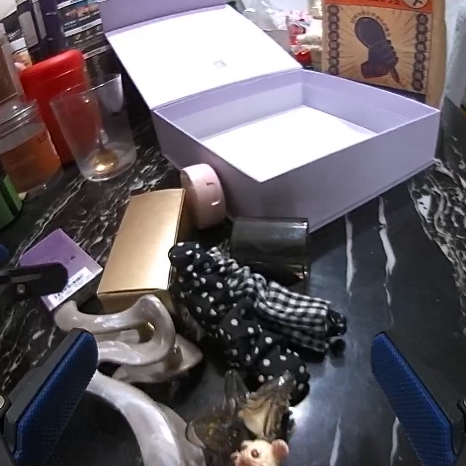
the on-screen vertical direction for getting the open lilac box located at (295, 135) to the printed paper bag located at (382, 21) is up
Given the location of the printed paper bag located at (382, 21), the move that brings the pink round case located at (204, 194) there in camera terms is 195 millimeters to the right, 222 millimeters up and 73 millimeters forward.
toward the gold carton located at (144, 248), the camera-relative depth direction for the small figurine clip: farther
